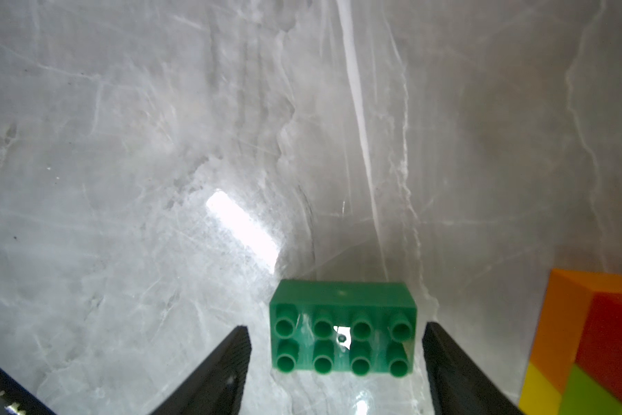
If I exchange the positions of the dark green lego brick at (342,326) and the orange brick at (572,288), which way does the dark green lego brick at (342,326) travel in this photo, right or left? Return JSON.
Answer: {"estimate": "right"}
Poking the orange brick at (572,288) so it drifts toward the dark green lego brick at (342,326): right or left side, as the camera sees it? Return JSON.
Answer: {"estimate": "right"}
